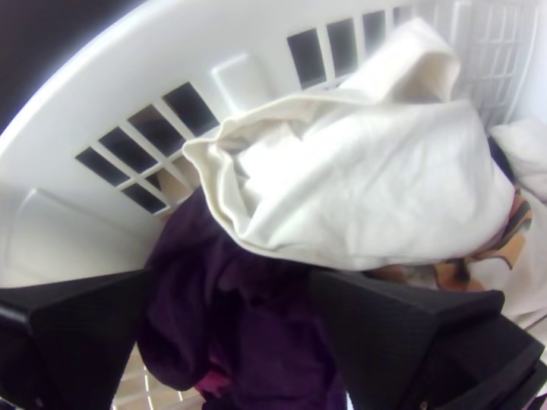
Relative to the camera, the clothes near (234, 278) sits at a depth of 13 cm.
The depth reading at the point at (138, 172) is 14 cm.
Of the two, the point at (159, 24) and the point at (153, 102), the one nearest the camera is the point at (159, 24).
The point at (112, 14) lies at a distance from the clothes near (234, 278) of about 14 cm.
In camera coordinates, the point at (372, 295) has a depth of 7 cm.
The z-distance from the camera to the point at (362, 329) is 7 cm.
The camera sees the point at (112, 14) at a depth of 8 cm.
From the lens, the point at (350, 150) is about 11 cm away.
